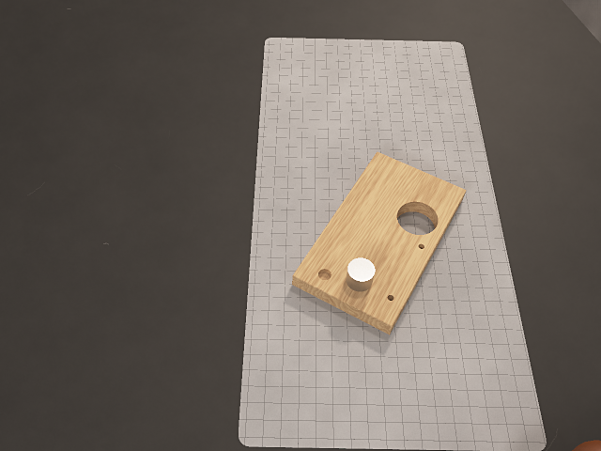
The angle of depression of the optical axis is 55°.
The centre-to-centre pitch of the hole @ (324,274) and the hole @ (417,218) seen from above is 96 millimeters.
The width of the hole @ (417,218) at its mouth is 34 millimeters.
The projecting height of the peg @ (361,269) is 16 millimeters.
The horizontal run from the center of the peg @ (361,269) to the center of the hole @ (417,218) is 80 millimeters.
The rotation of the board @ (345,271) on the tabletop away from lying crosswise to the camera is 60°.
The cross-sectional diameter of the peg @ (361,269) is 21 millimeters.
